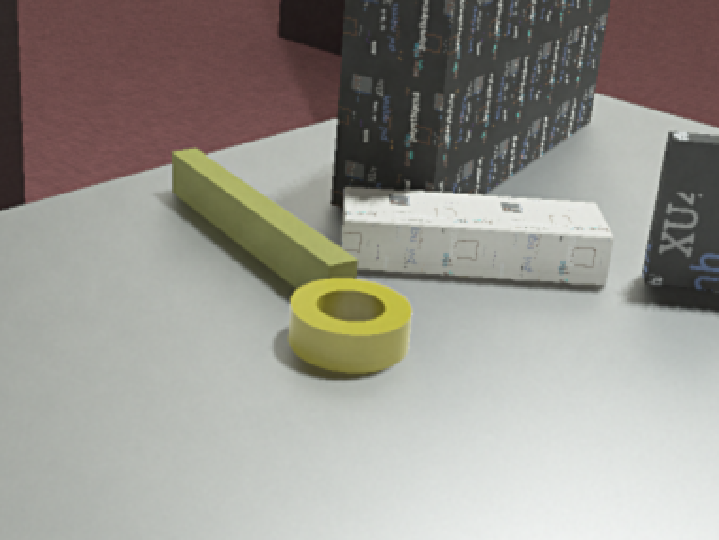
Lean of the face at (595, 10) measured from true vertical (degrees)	0 degrees
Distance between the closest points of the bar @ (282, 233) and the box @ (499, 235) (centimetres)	2cm
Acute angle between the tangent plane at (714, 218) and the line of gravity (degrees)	0 degrees
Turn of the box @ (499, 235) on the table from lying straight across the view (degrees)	1 degree
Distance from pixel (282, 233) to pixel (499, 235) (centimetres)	11cm
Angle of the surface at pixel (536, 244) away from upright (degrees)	0 degrees
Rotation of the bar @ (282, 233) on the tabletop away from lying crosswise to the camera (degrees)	55 degrees
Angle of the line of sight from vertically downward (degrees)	65 degrees
